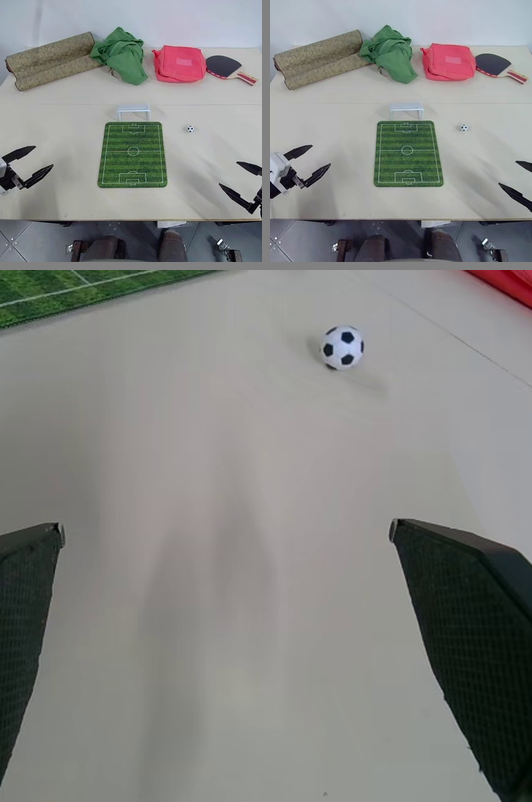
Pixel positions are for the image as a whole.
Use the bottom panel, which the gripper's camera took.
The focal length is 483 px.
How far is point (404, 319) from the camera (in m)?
0.348
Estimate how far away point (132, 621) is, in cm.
15.3
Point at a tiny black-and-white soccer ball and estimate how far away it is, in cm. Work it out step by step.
Location: (343, 347)
Endpoints: (319, 348), (364, 348)
Apparent span = 364 − 319 = 45 px
Physical span ≈ 2.4 cm
Depth = focal length × physical span / apparent span = 483 × 2.4 / 45 = 25.8 cm
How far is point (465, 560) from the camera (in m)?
0.076
